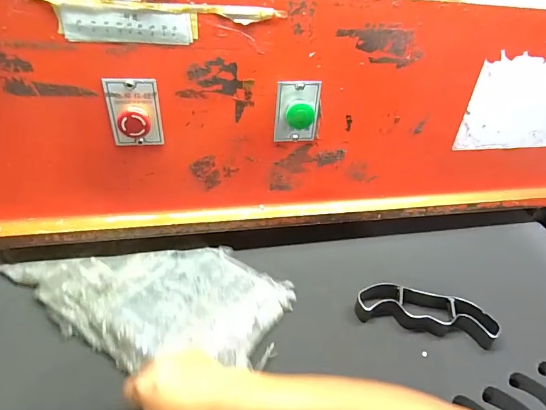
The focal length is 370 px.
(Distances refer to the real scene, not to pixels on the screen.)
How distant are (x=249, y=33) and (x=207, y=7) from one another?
0.054 metres

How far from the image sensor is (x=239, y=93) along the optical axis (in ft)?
1.586

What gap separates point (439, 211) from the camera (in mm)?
658

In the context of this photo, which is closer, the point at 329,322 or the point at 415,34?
the point at 415,34

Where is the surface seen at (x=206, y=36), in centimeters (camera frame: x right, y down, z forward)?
(-7.8, -19.9, 43.4)

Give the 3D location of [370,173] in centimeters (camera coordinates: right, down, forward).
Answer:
(16.3, -5.3, 60.1)

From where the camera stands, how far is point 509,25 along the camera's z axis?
1.550 feet

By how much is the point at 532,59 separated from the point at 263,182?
0.440 metres

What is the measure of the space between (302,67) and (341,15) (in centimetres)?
7.8

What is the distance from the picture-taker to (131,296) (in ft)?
1.771

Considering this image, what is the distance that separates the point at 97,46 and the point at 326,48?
0.884 feet

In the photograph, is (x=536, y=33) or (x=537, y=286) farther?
(x=537, y=286)

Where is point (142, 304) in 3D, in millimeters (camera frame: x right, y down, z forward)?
(-177, 135, 530)

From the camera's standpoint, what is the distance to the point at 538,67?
20.64 inches

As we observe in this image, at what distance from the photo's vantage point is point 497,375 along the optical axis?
0.496 meters

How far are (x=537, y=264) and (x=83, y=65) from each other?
2.398 ft

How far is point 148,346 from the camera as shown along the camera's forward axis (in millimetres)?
485

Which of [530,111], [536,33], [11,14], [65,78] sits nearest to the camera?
[11,14]

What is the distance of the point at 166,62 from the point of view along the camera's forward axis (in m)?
0.444

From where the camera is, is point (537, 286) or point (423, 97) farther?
point (537, 286)

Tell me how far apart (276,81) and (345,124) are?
12.5cm

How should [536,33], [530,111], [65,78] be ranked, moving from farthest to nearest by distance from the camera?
[530,111]
[536,33]
[65,78]

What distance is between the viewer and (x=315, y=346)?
509 mm
